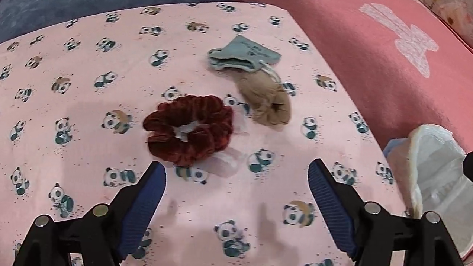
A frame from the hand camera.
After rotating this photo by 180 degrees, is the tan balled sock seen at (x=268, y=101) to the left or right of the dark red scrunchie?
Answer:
left
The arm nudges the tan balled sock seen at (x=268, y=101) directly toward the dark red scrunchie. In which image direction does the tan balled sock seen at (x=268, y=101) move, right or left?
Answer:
left
